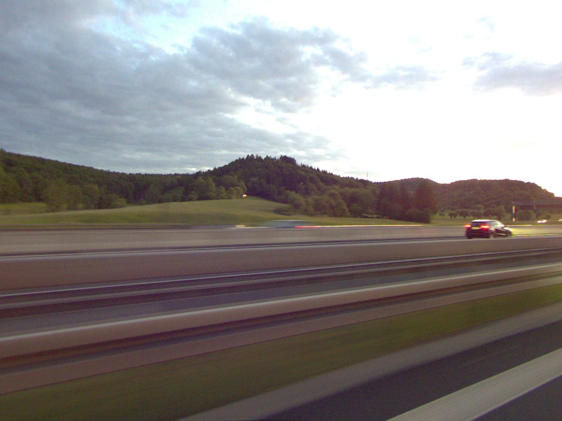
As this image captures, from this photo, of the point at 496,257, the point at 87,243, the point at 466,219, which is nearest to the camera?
the point at 496,257

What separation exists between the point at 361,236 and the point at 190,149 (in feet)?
70.6

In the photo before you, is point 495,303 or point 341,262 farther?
point 495,303

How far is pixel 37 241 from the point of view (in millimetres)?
14782

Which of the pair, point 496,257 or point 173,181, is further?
point 496,257

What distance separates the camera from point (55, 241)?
15.1 metres

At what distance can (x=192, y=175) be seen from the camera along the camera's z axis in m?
5.13

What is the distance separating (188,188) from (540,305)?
20.4 feet

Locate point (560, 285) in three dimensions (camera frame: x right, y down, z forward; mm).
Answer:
(5539, 1421, 7089)

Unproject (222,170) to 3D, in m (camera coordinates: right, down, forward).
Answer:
(-0.90, -0.58, 5.21)

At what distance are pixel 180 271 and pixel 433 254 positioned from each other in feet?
10.5

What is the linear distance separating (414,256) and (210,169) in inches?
119

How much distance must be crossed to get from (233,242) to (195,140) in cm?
1499

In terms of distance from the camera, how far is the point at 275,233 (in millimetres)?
21515

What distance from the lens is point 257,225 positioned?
6709 cm

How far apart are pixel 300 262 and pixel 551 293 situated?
5934mm

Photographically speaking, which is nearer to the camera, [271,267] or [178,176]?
[271,267]

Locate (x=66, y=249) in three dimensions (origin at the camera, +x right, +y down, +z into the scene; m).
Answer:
(-9.68, 1.72, 15.21)

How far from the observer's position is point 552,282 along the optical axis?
6791 mm

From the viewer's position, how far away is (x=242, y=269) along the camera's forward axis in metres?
2.92

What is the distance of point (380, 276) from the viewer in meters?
7.68

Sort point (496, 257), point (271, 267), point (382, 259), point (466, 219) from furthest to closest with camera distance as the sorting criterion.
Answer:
point (466, 219) → point (496, 257) → point (382, 259) → point (271, 267)

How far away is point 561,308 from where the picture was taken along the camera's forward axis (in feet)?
19.4
